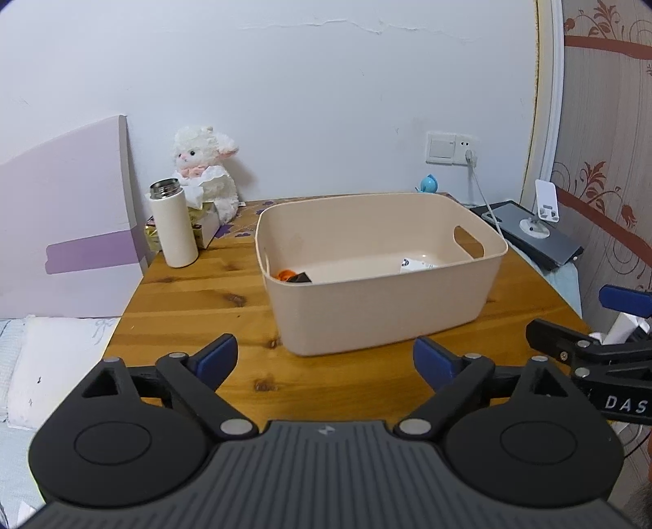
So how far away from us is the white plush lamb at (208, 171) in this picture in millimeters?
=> Approx. 584 mm
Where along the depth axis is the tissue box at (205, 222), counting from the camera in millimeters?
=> Approx. 556 mm
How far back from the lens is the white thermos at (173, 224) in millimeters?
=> Approx. 461 mm
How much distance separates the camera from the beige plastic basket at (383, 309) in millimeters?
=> Approx. 303 mm
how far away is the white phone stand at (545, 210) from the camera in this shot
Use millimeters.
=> Approx. 618 mm
